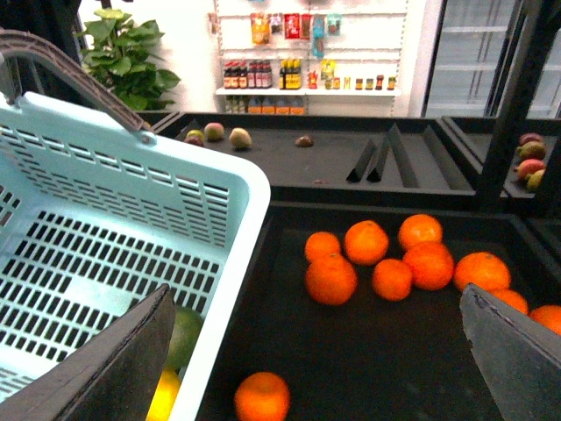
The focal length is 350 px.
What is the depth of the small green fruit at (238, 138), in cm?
120.9
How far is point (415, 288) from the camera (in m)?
0.710
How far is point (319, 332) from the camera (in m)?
0.617
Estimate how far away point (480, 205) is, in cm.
81.9
